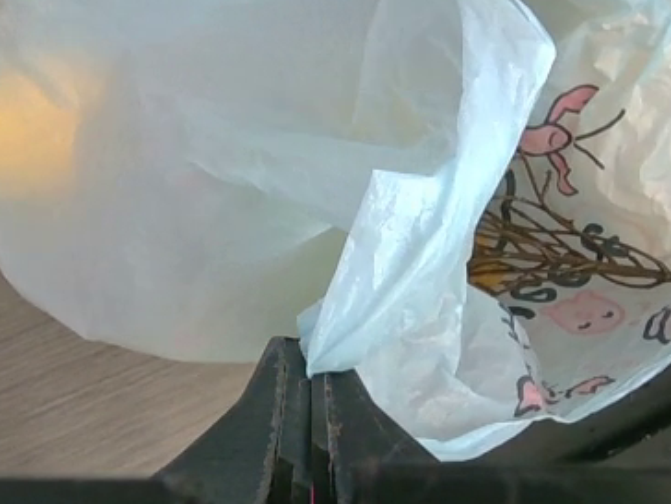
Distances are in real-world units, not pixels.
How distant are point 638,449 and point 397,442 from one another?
0.414 meters

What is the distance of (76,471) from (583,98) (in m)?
0.320

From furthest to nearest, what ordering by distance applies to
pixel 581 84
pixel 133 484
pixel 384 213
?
pixel 581 84, pixel 384 213, pixel 133 484

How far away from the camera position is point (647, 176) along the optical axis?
0.356 m

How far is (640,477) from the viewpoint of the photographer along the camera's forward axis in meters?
0.035

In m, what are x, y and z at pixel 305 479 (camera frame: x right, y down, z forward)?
(-0.004, 0.028, 0.088)

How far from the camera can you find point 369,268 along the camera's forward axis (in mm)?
129

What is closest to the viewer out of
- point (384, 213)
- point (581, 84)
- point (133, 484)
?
point (133, 484)

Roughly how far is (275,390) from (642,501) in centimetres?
8.5

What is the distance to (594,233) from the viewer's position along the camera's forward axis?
377 millimetres

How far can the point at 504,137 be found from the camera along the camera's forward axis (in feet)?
0.481

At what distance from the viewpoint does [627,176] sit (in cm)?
36.1

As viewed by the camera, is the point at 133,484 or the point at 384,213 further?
the point at 384,213

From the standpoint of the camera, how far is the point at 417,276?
0.135m

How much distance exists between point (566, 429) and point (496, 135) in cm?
35.3

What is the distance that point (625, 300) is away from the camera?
35.5 cm

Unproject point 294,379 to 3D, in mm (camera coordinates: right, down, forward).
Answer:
(-7, 21, 121)

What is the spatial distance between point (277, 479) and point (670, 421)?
0.448 metres

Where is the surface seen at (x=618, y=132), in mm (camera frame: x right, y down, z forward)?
(138, -59, 356)

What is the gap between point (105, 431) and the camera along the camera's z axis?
37.7 cm

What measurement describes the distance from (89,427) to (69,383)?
26 millimetres

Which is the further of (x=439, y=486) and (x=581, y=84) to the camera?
(x=581, y=84)

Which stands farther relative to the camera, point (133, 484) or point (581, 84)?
point (581, 84)
